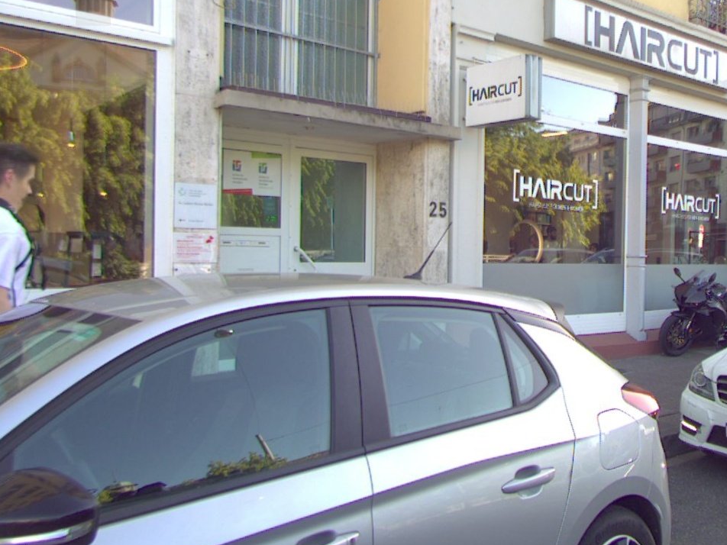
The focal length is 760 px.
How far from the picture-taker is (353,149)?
822 cm

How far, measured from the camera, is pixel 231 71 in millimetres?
6795

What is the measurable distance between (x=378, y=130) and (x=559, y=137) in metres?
8.89

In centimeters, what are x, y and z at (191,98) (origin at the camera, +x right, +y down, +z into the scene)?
(-136, -136, 632)

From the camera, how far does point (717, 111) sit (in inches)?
427

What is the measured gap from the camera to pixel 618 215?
390 inches

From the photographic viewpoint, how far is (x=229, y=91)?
630cm

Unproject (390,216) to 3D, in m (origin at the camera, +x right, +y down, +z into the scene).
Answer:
(0.30, -0.58, 8.18)

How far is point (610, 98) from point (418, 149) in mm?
3714

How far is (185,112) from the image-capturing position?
20.7ft

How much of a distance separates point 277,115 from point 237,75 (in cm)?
75

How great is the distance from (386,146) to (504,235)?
33.3 ft

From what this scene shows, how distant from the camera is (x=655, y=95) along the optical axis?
10.1 metres

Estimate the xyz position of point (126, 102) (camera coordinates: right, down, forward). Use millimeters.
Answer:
(-2208, -1550, 7509)

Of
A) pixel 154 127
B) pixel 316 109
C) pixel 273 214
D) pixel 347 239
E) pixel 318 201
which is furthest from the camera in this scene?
pixel 318 201

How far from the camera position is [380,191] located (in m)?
8.32

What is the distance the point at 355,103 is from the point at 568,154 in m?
8.77

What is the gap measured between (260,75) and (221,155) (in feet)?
2.93

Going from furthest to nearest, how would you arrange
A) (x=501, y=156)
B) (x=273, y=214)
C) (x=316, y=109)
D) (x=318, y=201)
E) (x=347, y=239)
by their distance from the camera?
(x=501, y=156) > (x=318, y=201) > (x=347, y=239) > (x=273, y=214) > (x=316, y=109)

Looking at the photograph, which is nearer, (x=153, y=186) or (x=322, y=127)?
(x=153, y=186)

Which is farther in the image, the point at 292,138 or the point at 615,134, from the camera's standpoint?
the point at 615,134

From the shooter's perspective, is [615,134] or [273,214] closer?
[273,214]

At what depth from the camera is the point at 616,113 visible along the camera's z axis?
9.53 m
